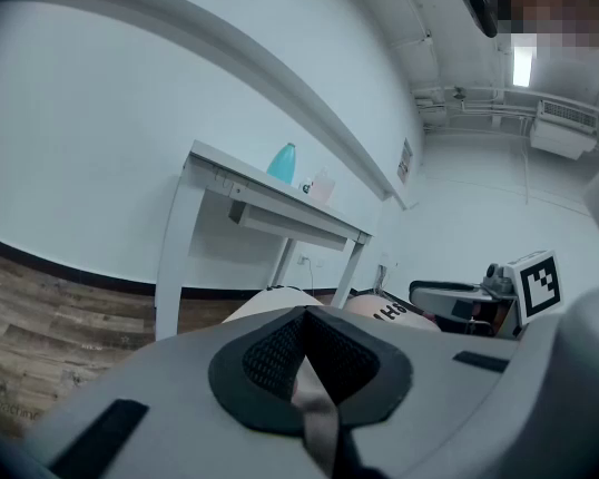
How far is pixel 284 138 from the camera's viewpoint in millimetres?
999

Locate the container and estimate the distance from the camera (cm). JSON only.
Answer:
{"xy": [282, 162], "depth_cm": 44.2}

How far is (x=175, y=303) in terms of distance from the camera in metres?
0.318

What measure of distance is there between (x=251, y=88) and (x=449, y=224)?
283.1 cm

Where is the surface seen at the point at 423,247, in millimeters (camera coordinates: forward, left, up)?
(2177, -1850, -155)

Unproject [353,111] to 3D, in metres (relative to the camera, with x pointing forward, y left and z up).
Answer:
(1.082, -0.430, 1.009)

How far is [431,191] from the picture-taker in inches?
85.10

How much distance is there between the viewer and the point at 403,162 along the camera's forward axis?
1897 millimetres

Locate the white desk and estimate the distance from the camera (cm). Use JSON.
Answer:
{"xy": [225, 181], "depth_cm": 31.5}

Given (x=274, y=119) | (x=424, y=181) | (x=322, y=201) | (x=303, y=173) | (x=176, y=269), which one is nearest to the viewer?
(x=176, y=269)

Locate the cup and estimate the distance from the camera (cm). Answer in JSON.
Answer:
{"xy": [323, 187], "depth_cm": 55.0}

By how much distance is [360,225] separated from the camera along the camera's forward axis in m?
0.682

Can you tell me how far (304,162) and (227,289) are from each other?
1.053 metres

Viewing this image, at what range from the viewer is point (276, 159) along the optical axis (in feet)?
1.451

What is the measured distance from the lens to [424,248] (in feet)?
7.103

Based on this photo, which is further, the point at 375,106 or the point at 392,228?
the point at 392,228

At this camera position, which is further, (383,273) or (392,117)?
(383,273)

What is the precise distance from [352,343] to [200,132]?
1029mm

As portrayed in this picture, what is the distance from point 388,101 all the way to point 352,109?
727 mm

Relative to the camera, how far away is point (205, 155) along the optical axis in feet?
0.841
